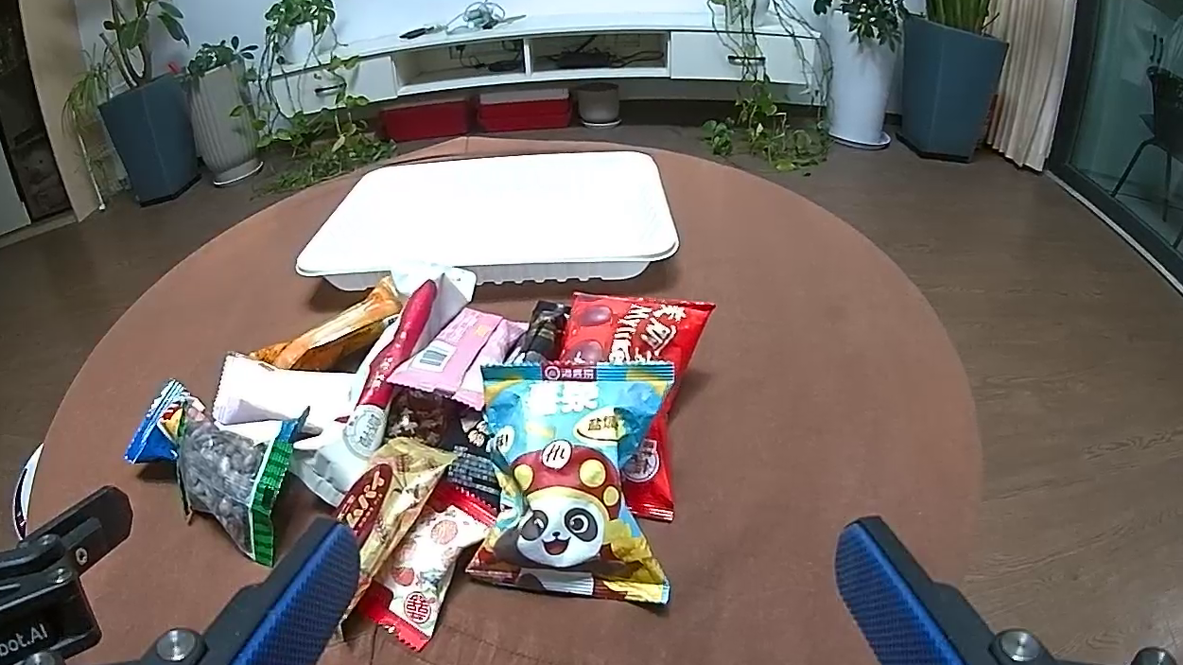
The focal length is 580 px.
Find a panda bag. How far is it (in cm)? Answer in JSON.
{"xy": [565, 424], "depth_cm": 19.9}
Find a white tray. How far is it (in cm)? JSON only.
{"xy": [548, 214], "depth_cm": 43.5}
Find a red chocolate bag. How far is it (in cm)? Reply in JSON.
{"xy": [606, 329], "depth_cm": 26.1}
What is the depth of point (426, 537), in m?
0.20
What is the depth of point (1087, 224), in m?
1.47
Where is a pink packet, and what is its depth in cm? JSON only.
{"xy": [439, 368], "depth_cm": 25.0}
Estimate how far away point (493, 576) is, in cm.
19.7
